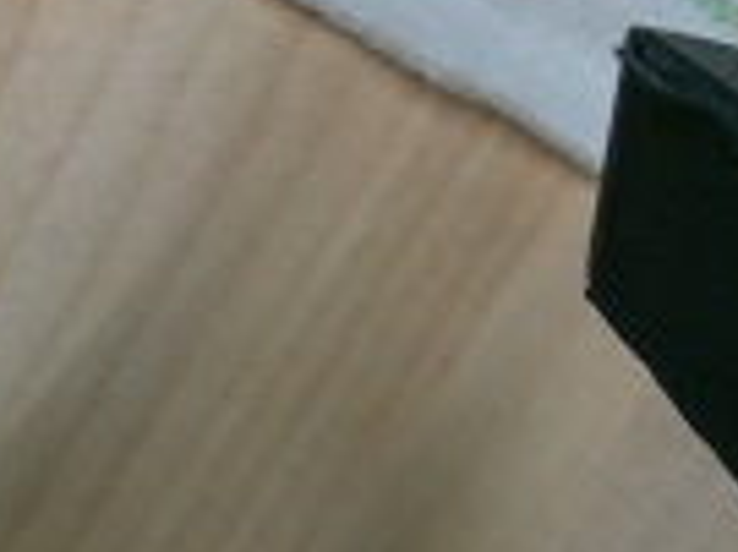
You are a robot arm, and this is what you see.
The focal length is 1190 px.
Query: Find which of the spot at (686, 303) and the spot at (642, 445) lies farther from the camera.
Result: spot at (642, 445)
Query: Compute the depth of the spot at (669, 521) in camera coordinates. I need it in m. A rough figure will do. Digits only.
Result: 0.13
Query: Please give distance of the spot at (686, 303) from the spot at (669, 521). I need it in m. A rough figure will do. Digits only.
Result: 0.04
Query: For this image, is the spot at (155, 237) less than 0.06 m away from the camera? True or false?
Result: false
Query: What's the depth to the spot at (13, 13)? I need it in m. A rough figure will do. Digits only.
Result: 0.14
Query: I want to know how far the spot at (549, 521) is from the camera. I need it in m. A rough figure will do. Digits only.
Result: 0.13
